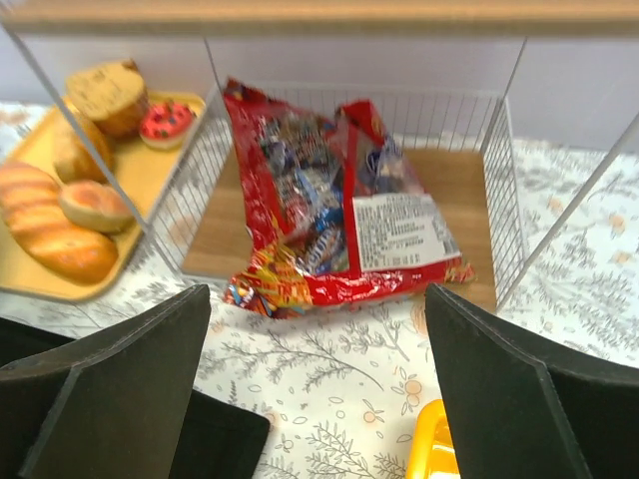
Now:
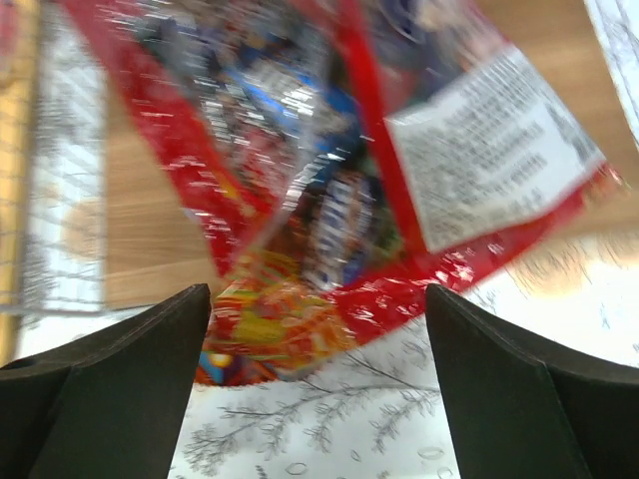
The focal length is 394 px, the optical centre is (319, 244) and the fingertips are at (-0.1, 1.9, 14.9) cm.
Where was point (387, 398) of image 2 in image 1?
[321, 363]
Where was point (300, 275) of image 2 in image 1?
[296, 264]
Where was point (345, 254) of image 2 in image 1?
[320, 262]
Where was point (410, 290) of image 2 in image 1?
[348, 285]
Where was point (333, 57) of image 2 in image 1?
[340, 172]
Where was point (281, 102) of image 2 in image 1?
[313, 186]
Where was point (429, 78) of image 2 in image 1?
[375, 189]
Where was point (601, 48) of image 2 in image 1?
[489, 217]
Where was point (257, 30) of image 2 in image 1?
[314, 156]
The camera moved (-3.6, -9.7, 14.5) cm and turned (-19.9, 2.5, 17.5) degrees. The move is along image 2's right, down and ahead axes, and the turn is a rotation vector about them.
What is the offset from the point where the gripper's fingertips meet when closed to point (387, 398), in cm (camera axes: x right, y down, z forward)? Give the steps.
Same point in image 1: (321, 363)
Lens distortion: small
With the camera's turn undone = (321, 363) rotated by (19.9, -2.5, -17.5) degrees = (318, 221)
Shift in y = 221 - 398 = -177 px
Pixels from centre = 221 - 244 = -23 px
Depth = (focal length * move down - pixels from centre * move ahead) / shift = (394 * (-9.7) - (-23) * 14.5) / (-177) = (-3821.8 - (-333.5)) / (-177) = -3488.3 / (-177) = 19.7 cm
Right of the camera = (x - centre x) * depth / focal length = (387 - 319) * 19.7 / 394 = 3.4 cm
Down from the camera = (y - centre y) * depth / focal length = (398 - 244) * 19.7 / 394 = 7.7 cm
Offset = (right, down, depth) - fingertips = (3.4, 7.7, 19.7) - (-0.1, 1.9, 14.9) = (3.5, 5.8, 4.8) cm
If I closed now, would that point be between the fingertips? no
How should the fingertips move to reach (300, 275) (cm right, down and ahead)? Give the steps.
Same point in image 1: (296, 264)
Lens distortion: small
With the camera's turn undone = (296, 264) rotated by (19.9, -2.5, -17.5) degrees = (263, 135)
Shift in y = 135 - 275 = -140 px
Pixels from centre = 135 - 244 = -109 px
Depth = (focal length * move down - pixels from centre * move ahead) / shift = (394 * (-9.7) - (-109) * 14.5) / (-140) = (-3821.8 - (-1580.5)) / (-140) = -2241.3 / (-140) = 16.0 cm
Right of the camera = (x - centre x) * depth / focal length = (300 - 319) * 16.0 / 394 = -0.8 cm
Down from the camera = (y - centre y) * depth / focal length = (275 - 244) * 16.0 / 394 = 1.3 cm
Offset = (right, down, depth) - fingertips = (-0.8, 1.3, 16.0) - (-0.1, 1.9, 14.9) = (-0.7, -0.6, 1.1) cm
If I closed now, would that point be between the fingertips? maybe
